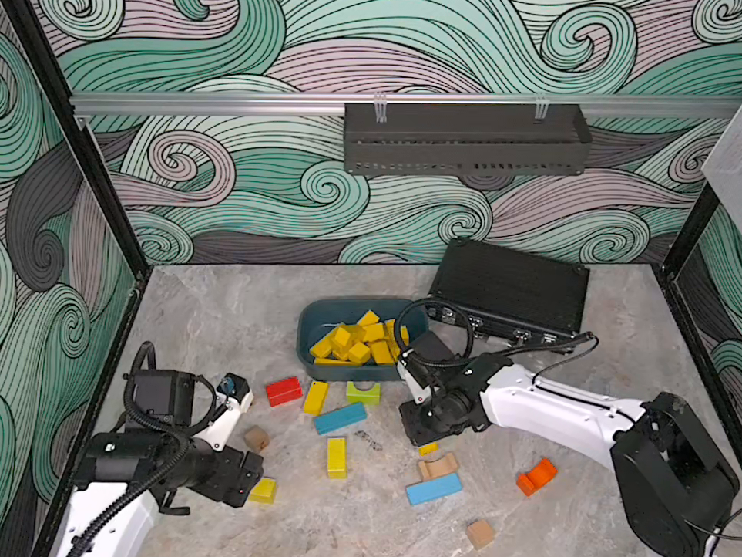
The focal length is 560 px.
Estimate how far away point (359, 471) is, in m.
0.936
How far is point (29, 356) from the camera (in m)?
0.895
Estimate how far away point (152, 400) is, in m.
0.594
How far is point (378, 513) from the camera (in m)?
0.892
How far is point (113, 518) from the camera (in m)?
0.477
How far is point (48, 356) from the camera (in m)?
0.949
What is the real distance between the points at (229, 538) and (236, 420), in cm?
26.3
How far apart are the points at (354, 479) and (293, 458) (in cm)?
11.1
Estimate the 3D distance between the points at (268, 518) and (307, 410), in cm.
19.4
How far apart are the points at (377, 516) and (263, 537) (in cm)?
17.8
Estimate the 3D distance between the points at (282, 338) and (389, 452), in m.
0.324
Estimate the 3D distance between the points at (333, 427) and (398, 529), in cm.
21.1
